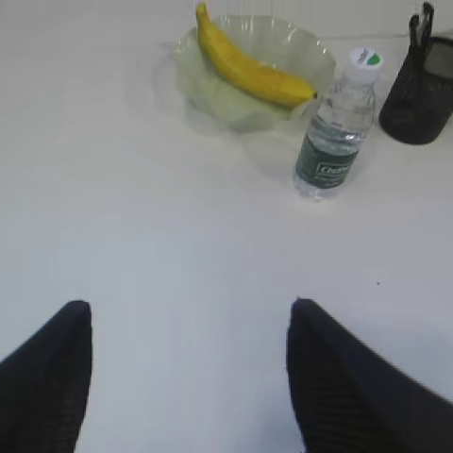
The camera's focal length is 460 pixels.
What is the real-world size of the bottle at pixel (337,137) at its longest? A rough figure will do. Say it as you would aloud.
=> Fifteen centimetres.
Measured side to side, is the bottle at pixel (337,137) larger than 11 centimetres?
=> No.
Give me the range from the camera to the bottle at pixel (337,137). A rough figure will do. Say it as you would aloud.
=> Forty-seven centimetres.
